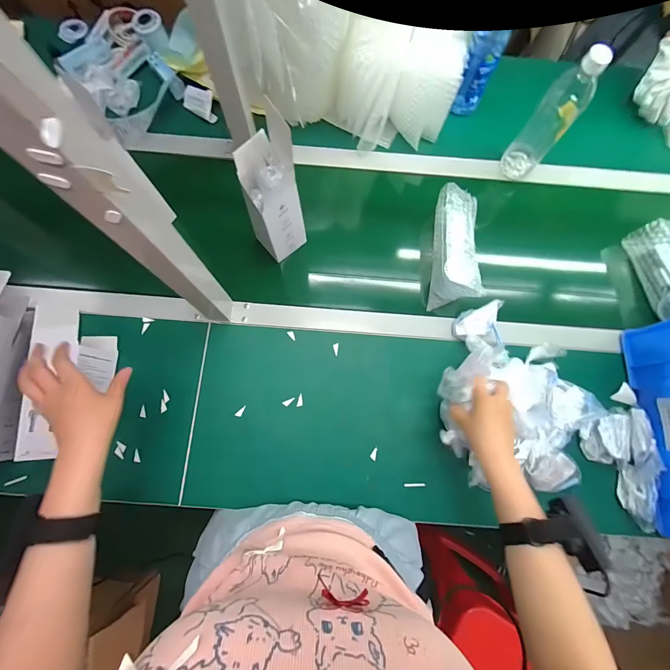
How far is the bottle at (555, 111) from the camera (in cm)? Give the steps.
Opposite edges: (610, 47), (502, 175)
Physical span ≈ 29.2 cm
Span in the image = √((610 - 502)² + (175 - 47)²) = 167 px
Focal length ≈ 320 px
Depth = focal length × physical span / span in the image = 320 × 29.2 / 167 = 56.0 cm
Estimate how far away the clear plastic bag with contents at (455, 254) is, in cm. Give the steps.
Opposite edges: (451, 182), (440, 308)
Physical span ≈ 22.9 cm
Span in the image = √((451 - 440)² + (308 - 182)²) = 126 px
Depth = focal length × physical span / span in the image = 320 × 22.9 / 126 = 58.2 cm
